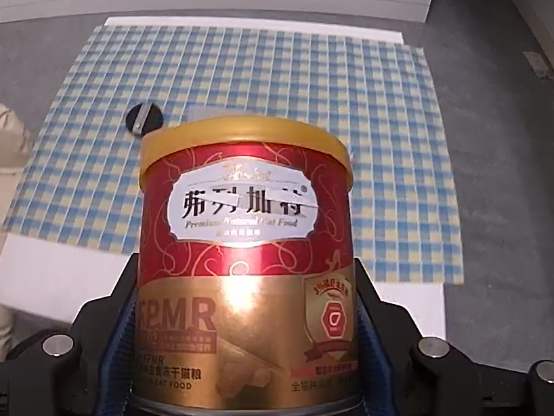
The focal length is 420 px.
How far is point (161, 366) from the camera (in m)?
0.08
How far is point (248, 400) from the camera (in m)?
0.07
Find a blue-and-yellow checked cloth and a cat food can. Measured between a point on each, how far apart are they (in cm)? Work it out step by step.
Blue-and-yellow checked cloth: at (368, 92), depth ≈ 59.8 cm
Cat food can: at (244, 264), depth ≈ 8.0 cm
Gap across the image ≈ 22.4 cm
Depth gap = 59.8 - 8.0 = 51.8 cm
Straight-line distance = sqrt(gap across the image^2 + depth gap^2) = sqrt(22.4^2 + 51.8^2) = 56.4 cm
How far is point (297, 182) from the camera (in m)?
0.09
